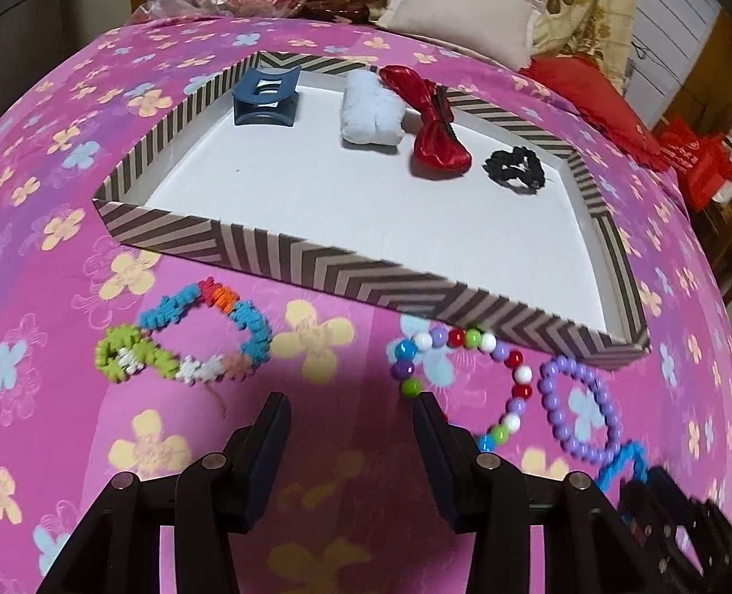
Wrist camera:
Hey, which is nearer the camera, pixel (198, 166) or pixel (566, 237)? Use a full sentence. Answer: Between pixel (198, 166) and pixel (566, 237), the lens is nearest to pixel (198, 166).
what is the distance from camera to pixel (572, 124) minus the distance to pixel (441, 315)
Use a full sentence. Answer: How much farther pixel (572, 124) is than pixel (441, 315) from the camera: 0.273 m.
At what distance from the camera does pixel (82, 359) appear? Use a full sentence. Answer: From the viewpoint of this photo, pixel (82, 359) is 0.110 m away.
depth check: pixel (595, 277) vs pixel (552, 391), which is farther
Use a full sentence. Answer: Between pixel (595, 277) and pixel (552, 391), the greater distance from the camera belongs to pixel (595, 277).
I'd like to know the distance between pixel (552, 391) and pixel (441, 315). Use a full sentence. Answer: Going straight from pixel (552, 391) to pixel (441, 315) covers 0.077 m.
